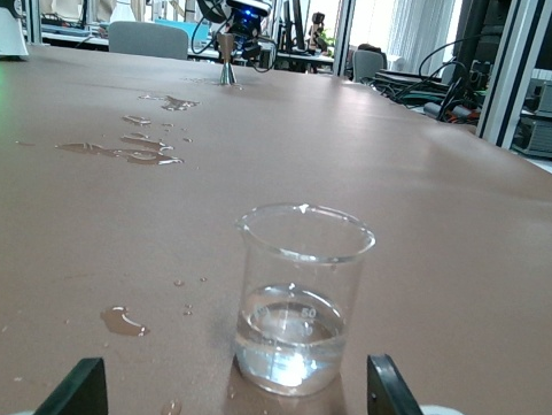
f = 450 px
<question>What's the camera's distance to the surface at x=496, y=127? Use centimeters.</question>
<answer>Approximately 65.5 cm</answer>
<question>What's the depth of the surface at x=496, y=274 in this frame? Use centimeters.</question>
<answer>Approximately 28.9 cm</answer>
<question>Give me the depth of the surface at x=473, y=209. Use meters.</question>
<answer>Approximately 0.407 m</answer>
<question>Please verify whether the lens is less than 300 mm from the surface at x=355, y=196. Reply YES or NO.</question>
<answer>NO</answer>
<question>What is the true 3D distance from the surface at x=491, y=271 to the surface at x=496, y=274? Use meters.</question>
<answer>Approximately 0.003 m</answer>
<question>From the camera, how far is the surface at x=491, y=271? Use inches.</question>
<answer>Approximately 11.5 in</answer>
